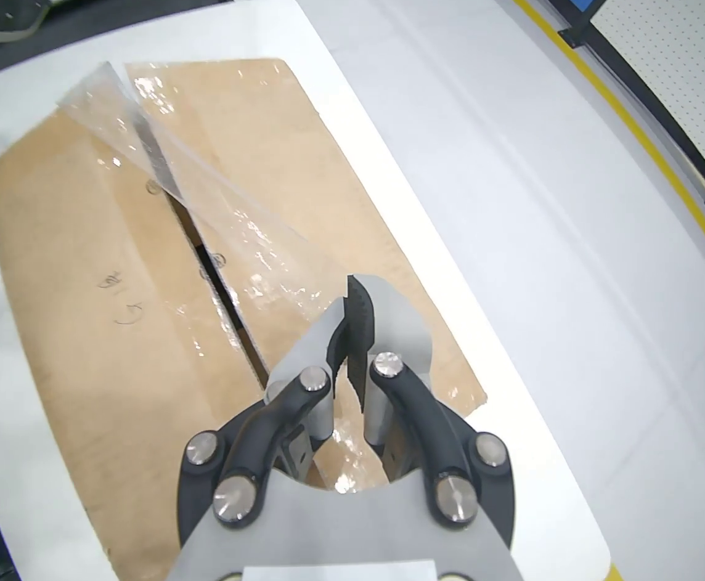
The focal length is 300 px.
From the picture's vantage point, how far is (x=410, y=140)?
1.148 metres

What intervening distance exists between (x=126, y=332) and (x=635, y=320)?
1.521 metres

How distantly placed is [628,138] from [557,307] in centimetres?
105.1

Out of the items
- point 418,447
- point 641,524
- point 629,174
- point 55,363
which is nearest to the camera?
point 418,447

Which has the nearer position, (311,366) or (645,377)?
(311,366)

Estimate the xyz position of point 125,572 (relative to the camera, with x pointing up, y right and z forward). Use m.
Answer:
(-0.148, -0.119, 0.147)

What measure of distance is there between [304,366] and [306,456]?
2.4 cm

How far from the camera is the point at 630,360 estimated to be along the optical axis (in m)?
1.032

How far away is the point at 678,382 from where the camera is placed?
3.401 feet

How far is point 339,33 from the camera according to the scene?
125.9 centimetres

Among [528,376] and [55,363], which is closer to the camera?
[55,363]

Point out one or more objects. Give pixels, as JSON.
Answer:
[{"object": "clear tape strip", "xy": [177, 160]}]

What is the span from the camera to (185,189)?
0.186 metres

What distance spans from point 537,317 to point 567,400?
0.946ft

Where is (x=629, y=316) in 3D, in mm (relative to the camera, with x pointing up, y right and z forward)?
(-107, 1064, 1073)

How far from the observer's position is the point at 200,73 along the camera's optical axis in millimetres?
210

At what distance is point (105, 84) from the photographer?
0.197m

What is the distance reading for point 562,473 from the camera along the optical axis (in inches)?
13.90
